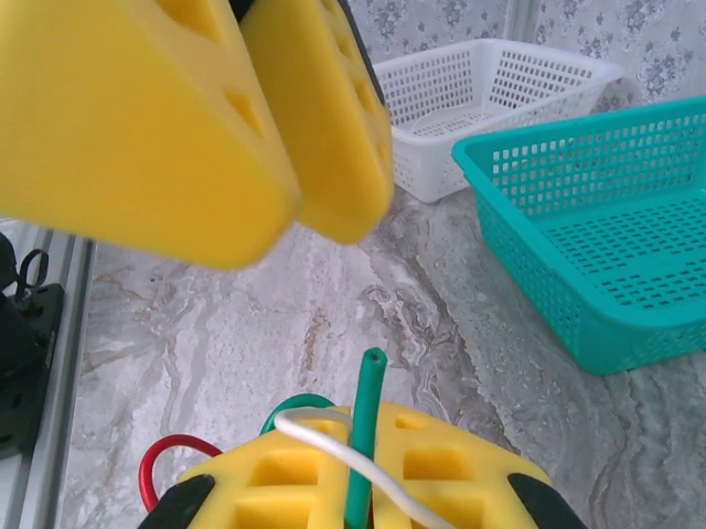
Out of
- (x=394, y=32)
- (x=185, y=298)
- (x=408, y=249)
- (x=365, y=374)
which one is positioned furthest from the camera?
(x=394, y=32)

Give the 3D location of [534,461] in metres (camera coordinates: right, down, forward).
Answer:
(0.120, 0.132, 0.286)

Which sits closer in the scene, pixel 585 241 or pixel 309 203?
pixel 309 203

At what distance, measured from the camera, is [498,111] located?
71.6 centimetres

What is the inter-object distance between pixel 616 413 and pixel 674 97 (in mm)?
443

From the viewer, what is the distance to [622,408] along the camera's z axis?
0.309 meters

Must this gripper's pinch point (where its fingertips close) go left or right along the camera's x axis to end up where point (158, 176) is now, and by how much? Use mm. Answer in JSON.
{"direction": "left", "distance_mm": 22}

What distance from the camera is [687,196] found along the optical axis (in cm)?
49.4

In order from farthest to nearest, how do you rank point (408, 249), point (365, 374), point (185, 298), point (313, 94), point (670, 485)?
point (408, 249) → point (185, 298) → point (670, 485) → point (313, 94) → point (365, 374)

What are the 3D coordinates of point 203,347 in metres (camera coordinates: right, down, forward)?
(-0.135, 0.074, 0.385)

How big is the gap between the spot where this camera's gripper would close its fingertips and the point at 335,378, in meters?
0.263

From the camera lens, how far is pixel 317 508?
0.056 m

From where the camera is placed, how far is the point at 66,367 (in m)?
0.382

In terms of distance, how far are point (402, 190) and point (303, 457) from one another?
512 mm

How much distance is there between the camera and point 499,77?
2.324 feet

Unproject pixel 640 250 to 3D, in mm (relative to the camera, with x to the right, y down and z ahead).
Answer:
(289, -14, 431)

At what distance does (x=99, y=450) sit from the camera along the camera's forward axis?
0.317 metres

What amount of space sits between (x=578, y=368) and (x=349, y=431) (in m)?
0.320

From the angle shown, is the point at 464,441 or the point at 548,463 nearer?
the point at 464,441

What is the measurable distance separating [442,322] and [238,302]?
0.198m

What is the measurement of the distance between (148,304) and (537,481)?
1.447ft

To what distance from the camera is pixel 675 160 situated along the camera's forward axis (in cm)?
48.0

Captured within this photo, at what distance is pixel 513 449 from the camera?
294mm

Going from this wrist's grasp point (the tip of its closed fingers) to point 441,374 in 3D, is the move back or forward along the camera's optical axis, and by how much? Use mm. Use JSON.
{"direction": "forward", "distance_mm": 251}

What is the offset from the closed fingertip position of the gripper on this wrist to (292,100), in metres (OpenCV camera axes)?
(-0.014, -0.071, 0.000)

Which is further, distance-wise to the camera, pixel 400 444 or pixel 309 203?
pixel 309 203

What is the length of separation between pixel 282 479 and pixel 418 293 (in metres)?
0.351
